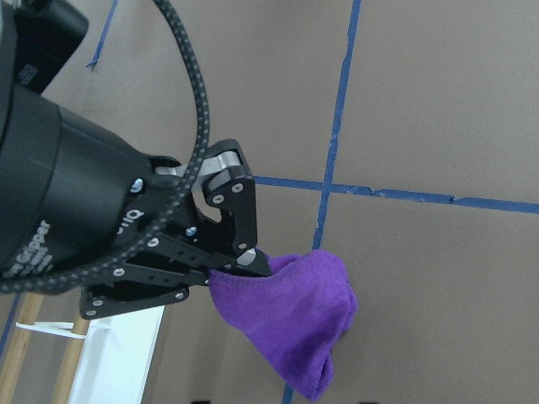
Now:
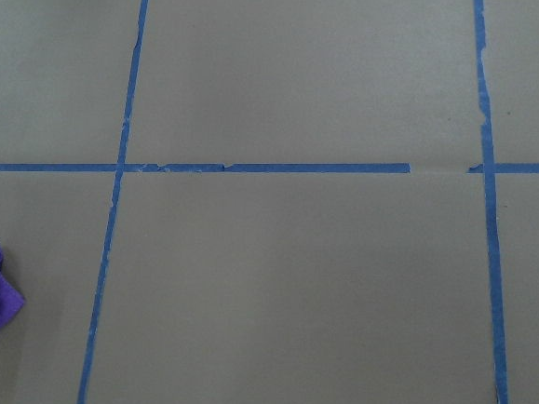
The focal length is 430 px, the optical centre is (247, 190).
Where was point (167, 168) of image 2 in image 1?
[382, 193]
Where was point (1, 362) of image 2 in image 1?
[195, 372]
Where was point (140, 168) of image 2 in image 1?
[349, 190]
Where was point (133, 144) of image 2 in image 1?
[342, 164]
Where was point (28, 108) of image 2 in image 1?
[226, 116]
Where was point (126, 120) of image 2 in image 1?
[333, 137]
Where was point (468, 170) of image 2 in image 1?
out of view
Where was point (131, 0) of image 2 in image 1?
[340, 10]
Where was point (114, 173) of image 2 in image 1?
[319, 192]
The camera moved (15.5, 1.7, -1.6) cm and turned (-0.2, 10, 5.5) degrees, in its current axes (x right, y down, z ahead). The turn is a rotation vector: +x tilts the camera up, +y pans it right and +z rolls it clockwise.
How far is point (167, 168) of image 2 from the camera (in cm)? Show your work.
In image 1: (382, 193)
Lens distortion: small
Without the rotation = (382, 193) rotated by (0.2, -10, -5.5) degrees = (303, 182)
Shift in x = 303 − 167 = 136 px
Pixels from centre = 303 − 247 = 56 px
Depth = (focal length × move right − pixels from centre × move ahead) / shift = (430 × 15.5 − 56 × (-1.6)) / 136 = (6665 − (-89.6)) / 136 = 6754.6 / 136 = 49.7 cm
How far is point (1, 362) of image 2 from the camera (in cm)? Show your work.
In image 1: (195, 372)
Lens distortion: small
Without the rotation = (195, 372) rotated by (0.2, -10, -5.5) degrees = (135, 384)
Shift in x = 135 − 1 = 134 px
Pixels from centre = 135 − 247 = -112 px
Depth = (focal length × move right − pixels from centre × move ahead) / shift = (430 × 15.5 − (-112) × (-1.6)) / 134 = (6665 − 179.2) / 134 = 6485.8 / 134 = 48.4 cm
